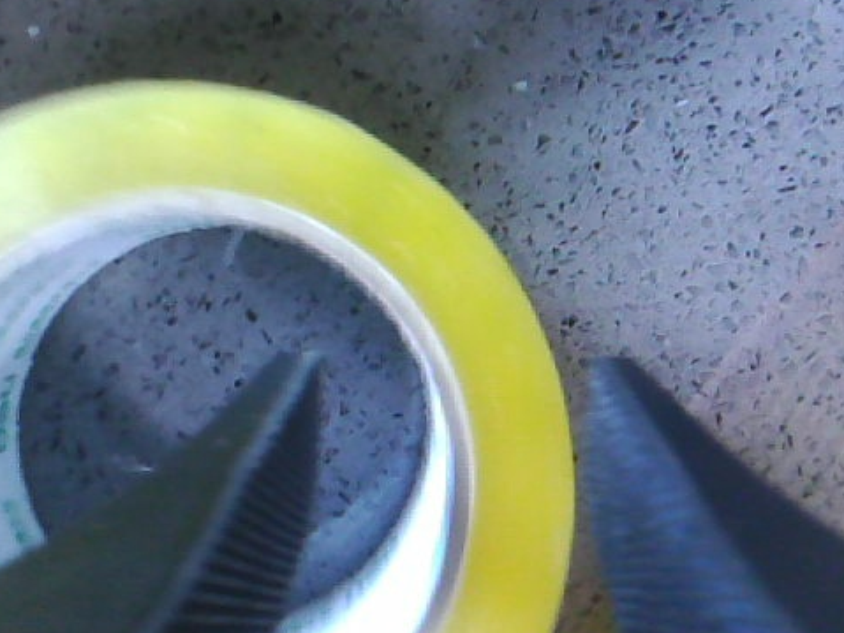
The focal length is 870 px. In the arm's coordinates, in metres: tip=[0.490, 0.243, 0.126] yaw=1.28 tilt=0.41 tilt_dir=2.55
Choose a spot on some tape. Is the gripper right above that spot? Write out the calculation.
Tape: pixel (66, 182)
Spot straight below the gripper: (476, 445)
Error right in the image ≈ -0.053 m
Error up in the image ≈ 0.036 m
Image right, in the arm's axes = (cos(yaw), sin(yaw)) = (cos(1.28), sin(1.28)) = (0.287, 0.958)
Image up, in the arm's axes = (-sin(yaw), cos(yaw)) = (-0.958, 0.287)
Move = error right × image right + error up × image up = -0.053 × (0.287, 0.958) + 0.036 × (-0.958, 0.287) = (-0.050, -0.040) m
Goal = tip + move = (0.490, 0.243) + (-0.050, -0.040) = (0.440, 0.203) m
Distance to move = √((-0.050)² + (-0.040)²) = 0.064 m
Lined up (within 0.02 m)? 0.064 ≥ 0.02, so no
